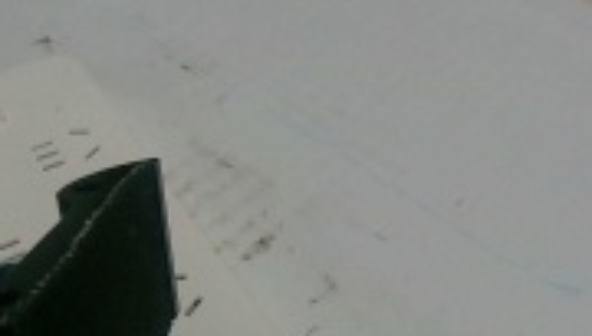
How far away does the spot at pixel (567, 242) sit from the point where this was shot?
276 mm.
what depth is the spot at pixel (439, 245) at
276 mm.
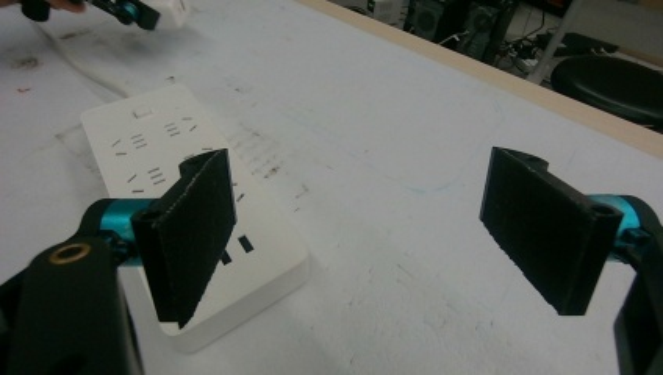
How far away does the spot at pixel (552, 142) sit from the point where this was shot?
323 mm.
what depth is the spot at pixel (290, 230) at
208 mm.
